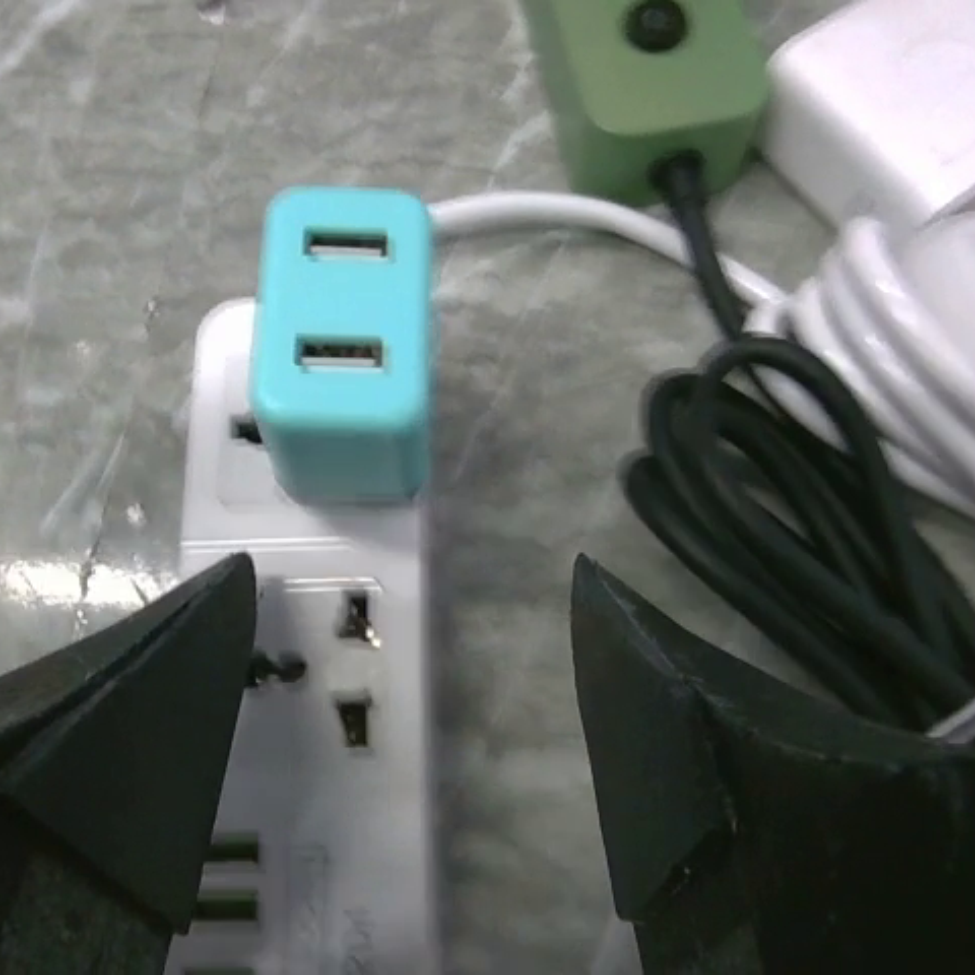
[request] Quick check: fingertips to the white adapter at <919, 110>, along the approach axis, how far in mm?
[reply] Counting only the direction the gripper points, the white adapter at <919, 110> is ahead of the jaw tips by 101 mm.
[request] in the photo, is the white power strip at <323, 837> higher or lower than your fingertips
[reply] The white power strip at <323, 837> is lower in the photo.
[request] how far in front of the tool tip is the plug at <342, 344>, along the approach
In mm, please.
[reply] In the gripper's forward direction, the gap from the tips to the plug at <342, 344> measures 16 mm.
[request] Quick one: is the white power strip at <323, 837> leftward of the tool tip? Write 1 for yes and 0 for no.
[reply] 1
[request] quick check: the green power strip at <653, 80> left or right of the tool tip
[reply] The green power strip at <653, 80> is positioned to the gripper's right.
